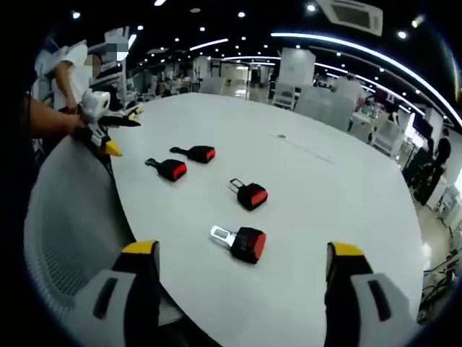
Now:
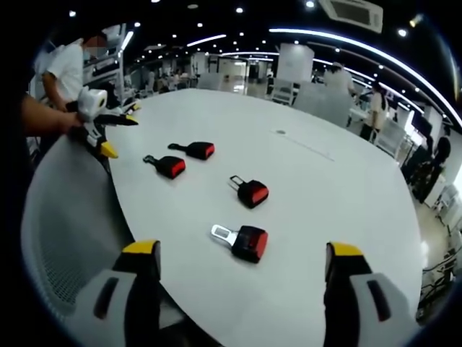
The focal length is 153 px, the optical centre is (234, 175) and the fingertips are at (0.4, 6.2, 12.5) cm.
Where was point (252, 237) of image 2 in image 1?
[250, 238]
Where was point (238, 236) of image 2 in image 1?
[237, 237]
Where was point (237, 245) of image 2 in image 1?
[236, 246]
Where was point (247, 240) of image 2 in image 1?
[245, 241]
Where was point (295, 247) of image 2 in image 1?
[295, 248]
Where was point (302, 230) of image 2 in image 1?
[302, 232]
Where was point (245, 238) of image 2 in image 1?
[243, 239]
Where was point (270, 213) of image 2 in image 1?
[269, 215]
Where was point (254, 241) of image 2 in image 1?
[252, 242]
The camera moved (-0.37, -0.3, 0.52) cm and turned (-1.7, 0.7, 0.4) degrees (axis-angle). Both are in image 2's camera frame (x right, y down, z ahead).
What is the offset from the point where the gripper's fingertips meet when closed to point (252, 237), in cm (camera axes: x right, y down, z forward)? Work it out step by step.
In image 1: (250, 238)
Lens distortion: small
With the camera's turn undone = (250, 238) rotated by (1.7, -0.7, -0.4) degrees = (248, 233)
Disparity in x = 248 − 252 = -4 px, too small to triangulate
Depth by eye ≈ 21.2 cm
Right of the camera ≈ 2.6 cm
Down from the camera ≈ 9.1 cm
From the fingertips = (right, down, depth) − fingertips = (2.6, 9.1, 21.2) − (0.4, 6.2, 12.5) = (2.2, 2.9, 8.7) cm
Between the fingers? no
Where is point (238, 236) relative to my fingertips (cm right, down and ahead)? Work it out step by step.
In image 1: (237, 237)
Lens distortion: small
With the camera's turn undone = (237, 237) rotated by (1.7, -0.7, -0.4) degrees = (236, 232)
Disparity in y = 232 − 236 = -4 px, too small to triangulate
Depth by eye ≈ 21.7 cm
Right of the camera ≈ 0.6 cm
Down from the camera ≈ 9.2 cm
From the fingertips = (right, down, depth) − fingertips = (0.6, 9.2, 21.7) − (0.4, 6.2, 12.5) = (0.2, 3.0, 9.2) cm
Between the fingers? no
